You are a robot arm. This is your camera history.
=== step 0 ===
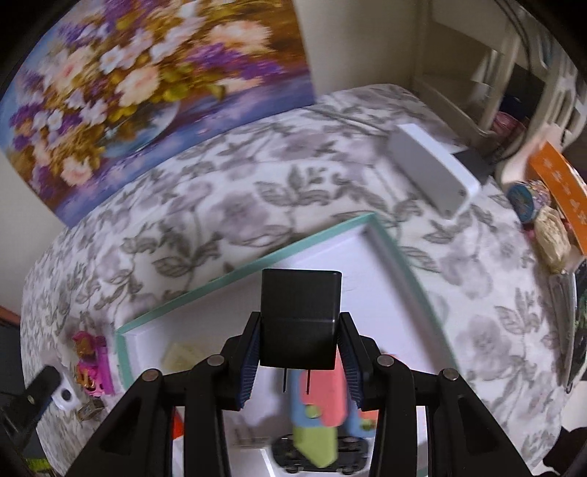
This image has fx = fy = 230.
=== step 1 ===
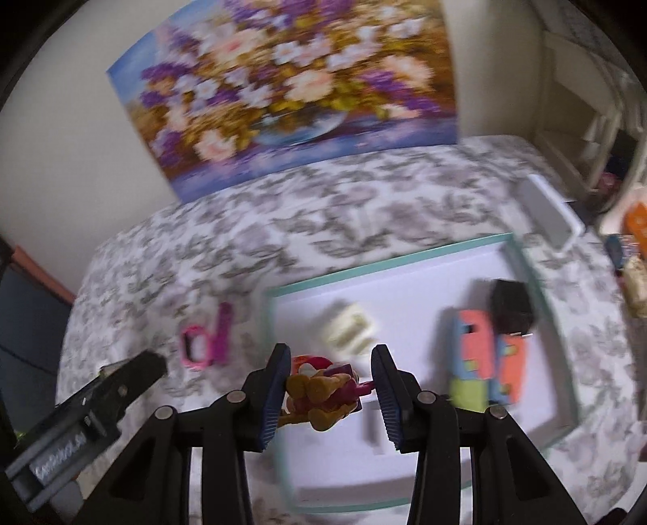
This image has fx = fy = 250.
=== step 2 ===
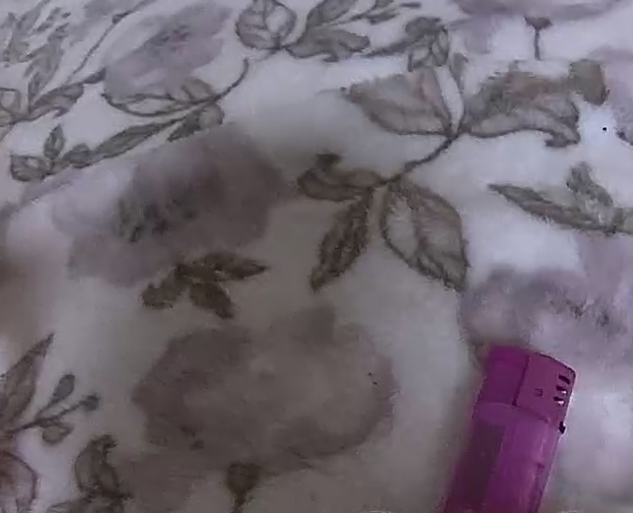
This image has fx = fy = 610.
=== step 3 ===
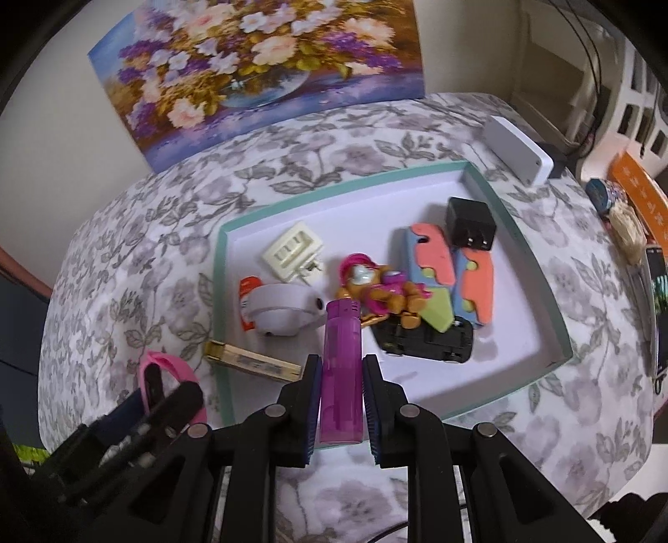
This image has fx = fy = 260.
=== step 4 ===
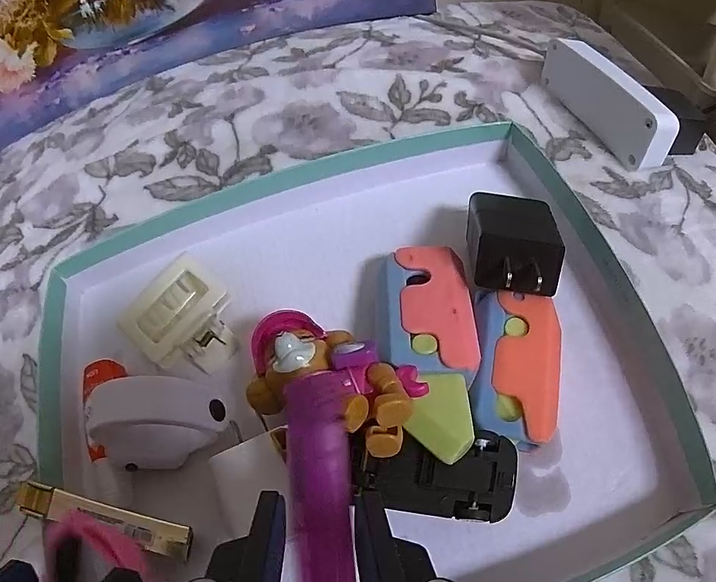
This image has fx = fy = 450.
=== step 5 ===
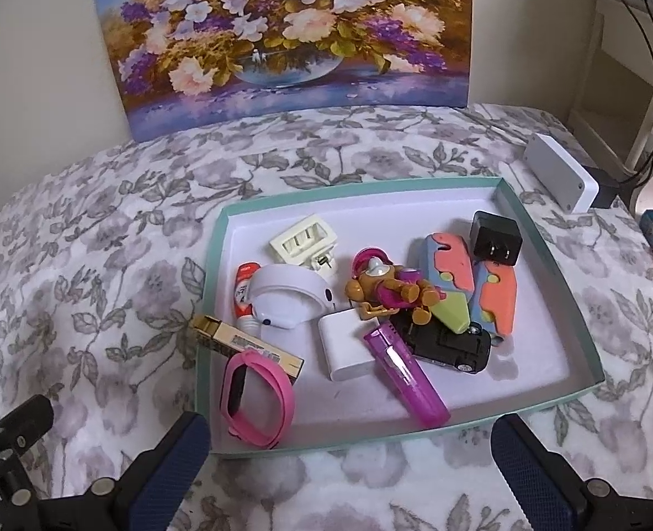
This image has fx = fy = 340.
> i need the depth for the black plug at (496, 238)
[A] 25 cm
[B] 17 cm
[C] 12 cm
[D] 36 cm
A
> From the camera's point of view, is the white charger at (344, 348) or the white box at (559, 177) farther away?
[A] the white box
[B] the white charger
A
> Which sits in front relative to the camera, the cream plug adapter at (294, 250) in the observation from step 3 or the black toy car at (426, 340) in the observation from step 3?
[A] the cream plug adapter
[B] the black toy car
B
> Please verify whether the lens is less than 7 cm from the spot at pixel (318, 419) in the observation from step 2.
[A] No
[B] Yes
A
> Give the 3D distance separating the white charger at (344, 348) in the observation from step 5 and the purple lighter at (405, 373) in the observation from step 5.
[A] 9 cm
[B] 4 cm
B
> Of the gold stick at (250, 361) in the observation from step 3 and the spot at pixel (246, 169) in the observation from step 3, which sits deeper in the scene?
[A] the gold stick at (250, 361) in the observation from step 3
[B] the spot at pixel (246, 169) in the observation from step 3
B
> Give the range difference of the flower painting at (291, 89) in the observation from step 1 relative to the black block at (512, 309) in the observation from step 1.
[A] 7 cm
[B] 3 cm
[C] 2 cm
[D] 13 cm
D
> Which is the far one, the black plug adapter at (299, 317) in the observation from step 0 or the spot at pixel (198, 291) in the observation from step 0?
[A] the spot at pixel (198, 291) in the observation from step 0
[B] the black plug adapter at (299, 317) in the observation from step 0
A
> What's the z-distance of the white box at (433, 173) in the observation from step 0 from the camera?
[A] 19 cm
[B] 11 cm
A
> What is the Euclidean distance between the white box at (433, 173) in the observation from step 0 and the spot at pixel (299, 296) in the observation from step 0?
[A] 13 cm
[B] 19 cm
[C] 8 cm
B
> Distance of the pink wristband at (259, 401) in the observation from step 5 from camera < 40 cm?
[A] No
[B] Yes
B
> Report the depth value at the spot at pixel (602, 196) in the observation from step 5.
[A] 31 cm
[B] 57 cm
A
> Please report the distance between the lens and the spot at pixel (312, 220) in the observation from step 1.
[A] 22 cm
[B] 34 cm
B
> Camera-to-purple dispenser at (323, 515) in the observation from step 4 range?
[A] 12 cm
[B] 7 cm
A
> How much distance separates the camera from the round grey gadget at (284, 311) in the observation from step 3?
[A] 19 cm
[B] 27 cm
A
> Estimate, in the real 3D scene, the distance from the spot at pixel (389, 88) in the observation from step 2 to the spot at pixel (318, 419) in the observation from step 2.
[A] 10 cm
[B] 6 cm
A
